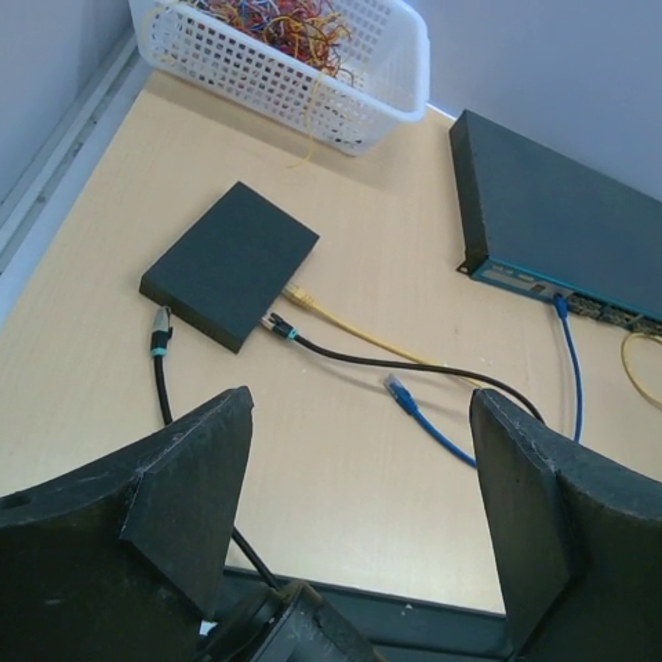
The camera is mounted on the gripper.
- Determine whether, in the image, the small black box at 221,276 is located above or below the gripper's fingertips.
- The small black box at 221,276 appears above the gripper's fingertips in the image.
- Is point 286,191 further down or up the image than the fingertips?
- In the image, point 286,191 appears further up.
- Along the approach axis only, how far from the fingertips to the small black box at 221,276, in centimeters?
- Around 26.0 centimeters to go.
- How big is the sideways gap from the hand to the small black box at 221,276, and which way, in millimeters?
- Approximately 136 millimeters to the left.
